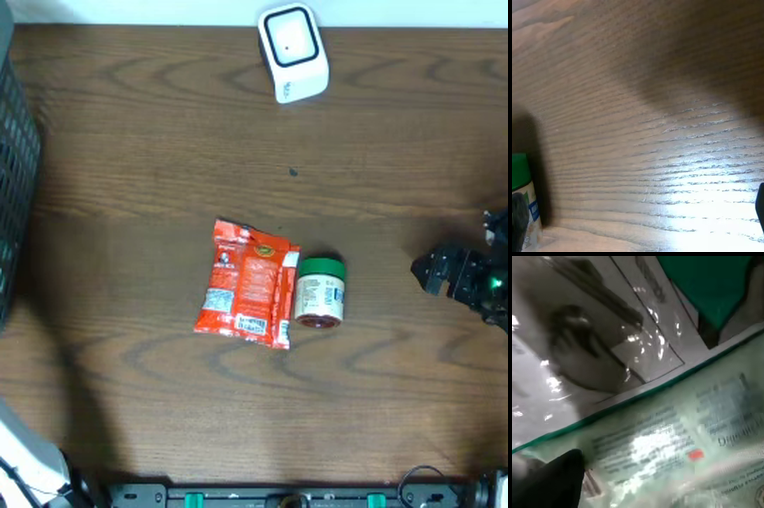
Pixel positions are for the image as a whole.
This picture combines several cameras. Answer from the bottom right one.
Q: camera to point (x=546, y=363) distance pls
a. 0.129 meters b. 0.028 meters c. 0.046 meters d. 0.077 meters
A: d
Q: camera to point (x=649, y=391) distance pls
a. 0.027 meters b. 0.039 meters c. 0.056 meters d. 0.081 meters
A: d
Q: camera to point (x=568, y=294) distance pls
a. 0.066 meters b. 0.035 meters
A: a
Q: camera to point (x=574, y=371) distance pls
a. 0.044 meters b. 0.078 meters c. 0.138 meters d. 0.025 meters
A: b
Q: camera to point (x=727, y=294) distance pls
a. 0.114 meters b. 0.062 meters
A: b
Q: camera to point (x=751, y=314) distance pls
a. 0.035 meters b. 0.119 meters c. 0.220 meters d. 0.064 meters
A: d
